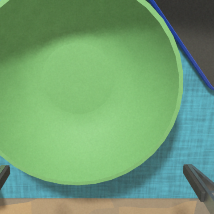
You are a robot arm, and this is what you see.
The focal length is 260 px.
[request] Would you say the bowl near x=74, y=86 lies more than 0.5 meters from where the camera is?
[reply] no
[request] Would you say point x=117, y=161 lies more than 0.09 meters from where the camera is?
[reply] yes
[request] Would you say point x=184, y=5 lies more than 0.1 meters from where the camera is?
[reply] yes
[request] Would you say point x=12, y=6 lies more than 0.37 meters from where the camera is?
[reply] no
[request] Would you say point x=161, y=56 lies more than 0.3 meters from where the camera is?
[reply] no
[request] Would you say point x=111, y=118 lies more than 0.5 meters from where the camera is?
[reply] no
